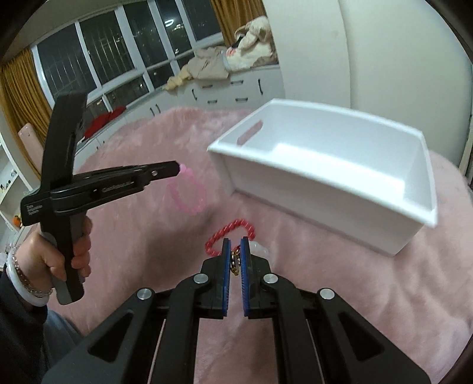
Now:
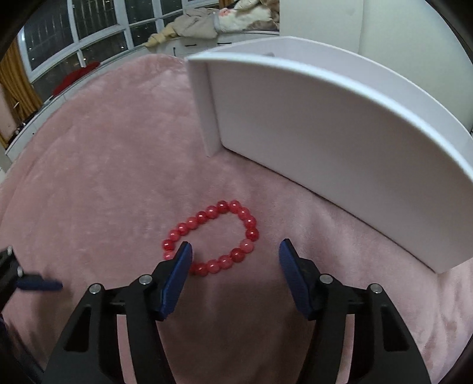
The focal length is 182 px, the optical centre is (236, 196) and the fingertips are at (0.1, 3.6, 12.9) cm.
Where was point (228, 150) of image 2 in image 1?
[239, 191]
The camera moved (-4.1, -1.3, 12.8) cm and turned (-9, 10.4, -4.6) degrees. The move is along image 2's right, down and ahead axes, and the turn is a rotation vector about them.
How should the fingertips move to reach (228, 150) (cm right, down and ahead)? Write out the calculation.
Match in image 1: (239, 191)
Lens distortion: small
Corrected for the turn = (239, 191) rotated by (9, -10.4, 4.6) degrees = (207, 161)
Shift in x = 207 - 228 = -21 px
Pixels from centre = 207 - 236 = -29 px
Depth = (focal length * move right - pixels from centre * move ahead) / shift = (182 * (-4.1) - (-29) * 12.8) / (-21) = (-746.2 - (-371.2)) / (-21) = -375 / (-21) = 17.9 cm
Right of the camera = (x - centre x) * depth / focal length = (228 - 236) * 17.9 / 182 = -0.8 cm
Down from the camera = (y - centre y) * depth / focal length = (150 - 196) * 17.9 / 182 = -4.5 cm
Offset = (right, down, depth) - fingertips = (-0.8, -4.5, 17.9) - (0.1, 3.6, 12.9) = (-0.9, -8.1, 5.0) cm
Between the fingers? no
